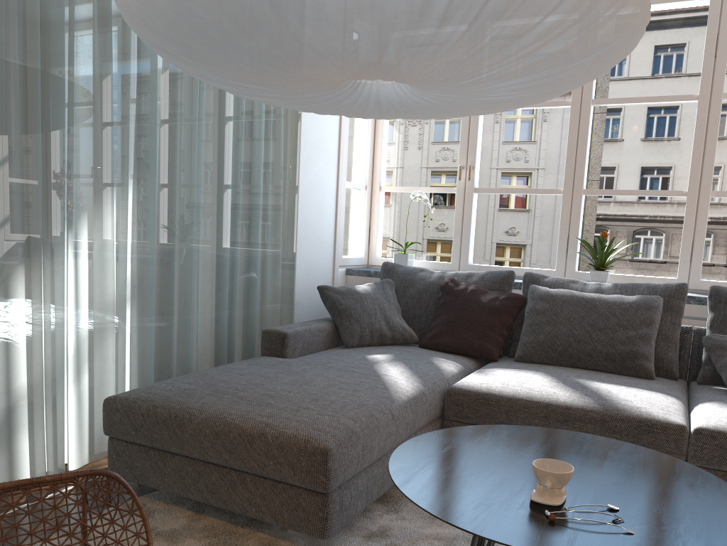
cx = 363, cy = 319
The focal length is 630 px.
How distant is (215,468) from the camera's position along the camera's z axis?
2103 mm

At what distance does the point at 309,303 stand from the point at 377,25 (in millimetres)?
2621

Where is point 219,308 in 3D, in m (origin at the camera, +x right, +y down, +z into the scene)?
(-0.72, -0.06, 3.12)

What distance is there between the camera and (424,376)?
2.79 meters

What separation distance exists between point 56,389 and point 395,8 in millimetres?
1835

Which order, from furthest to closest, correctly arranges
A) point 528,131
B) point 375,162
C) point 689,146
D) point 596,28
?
point 528,131 → point 689,146 → point 375,162 → point 596,28

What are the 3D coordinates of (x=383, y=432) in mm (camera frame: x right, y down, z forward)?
(69, 394, 2204)

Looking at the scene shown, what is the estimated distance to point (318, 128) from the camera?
3766mm

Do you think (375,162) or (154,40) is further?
(375,162)

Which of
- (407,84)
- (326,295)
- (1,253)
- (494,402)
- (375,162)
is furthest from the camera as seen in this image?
(375,162)

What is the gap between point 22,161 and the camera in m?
2.13

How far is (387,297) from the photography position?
3597 mm

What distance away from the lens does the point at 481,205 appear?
61.1 metres

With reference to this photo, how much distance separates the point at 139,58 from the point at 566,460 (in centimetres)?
220

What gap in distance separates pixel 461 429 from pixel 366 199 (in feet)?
9.22

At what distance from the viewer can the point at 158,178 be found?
2.68 m

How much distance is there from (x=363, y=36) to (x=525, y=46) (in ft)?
1.24

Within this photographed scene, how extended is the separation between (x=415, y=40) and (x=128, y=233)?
161cm

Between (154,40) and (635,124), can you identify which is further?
(635,124)

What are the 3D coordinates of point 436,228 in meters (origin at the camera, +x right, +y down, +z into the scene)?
(7.43, -9.26, 63.46)

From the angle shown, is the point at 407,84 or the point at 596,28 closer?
the point at 596,28

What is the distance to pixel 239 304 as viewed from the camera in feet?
10.7

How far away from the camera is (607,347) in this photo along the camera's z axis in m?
3.03
